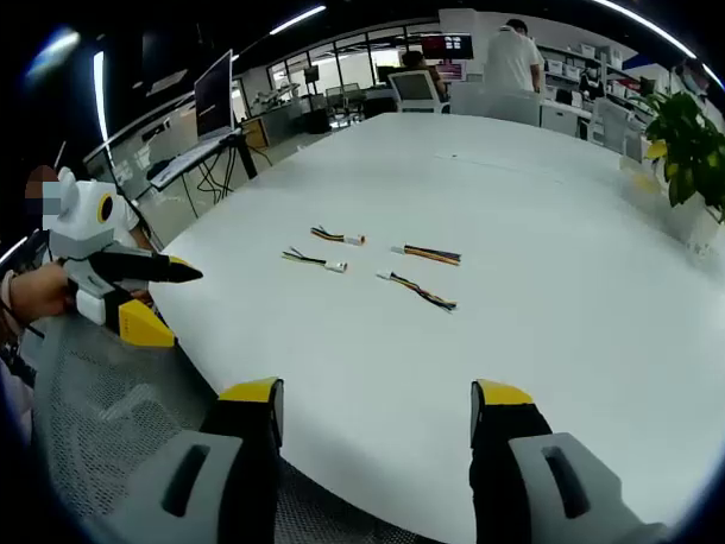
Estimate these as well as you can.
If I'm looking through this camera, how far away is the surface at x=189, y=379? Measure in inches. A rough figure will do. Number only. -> 8
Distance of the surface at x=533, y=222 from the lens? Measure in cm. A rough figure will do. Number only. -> 29
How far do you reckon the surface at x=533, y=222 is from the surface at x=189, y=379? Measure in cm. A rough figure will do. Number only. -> 48
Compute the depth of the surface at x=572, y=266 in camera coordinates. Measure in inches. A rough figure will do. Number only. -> 9
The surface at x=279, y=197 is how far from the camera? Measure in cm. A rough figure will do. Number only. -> 48
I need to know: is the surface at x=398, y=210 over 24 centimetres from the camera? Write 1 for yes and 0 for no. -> 1
